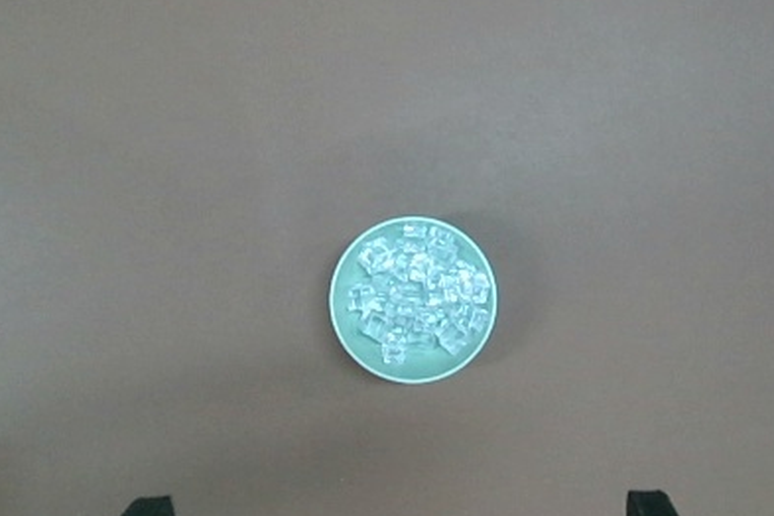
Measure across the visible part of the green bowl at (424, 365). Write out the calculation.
Physical size ≈ 13.7 cm
Opposite edges: (329, 300), (497, 300)
Size in the image = 497 − 329 = 168 px
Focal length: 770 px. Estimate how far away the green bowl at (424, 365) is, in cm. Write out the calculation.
Depth = focal length × physical size ÷ size in the image = 770 × 13.7 ÷ 168 = 62.8 cm
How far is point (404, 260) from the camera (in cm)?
63.5
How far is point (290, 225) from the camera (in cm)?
66.4
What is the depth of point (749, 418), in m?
0.676
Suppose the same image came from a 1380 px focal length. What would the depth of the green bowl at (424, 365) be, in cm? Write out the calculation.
Depth = focal length × physical size ÷ size in the image = 1380 × 13.7 ÷ 168 = 112.5 cm
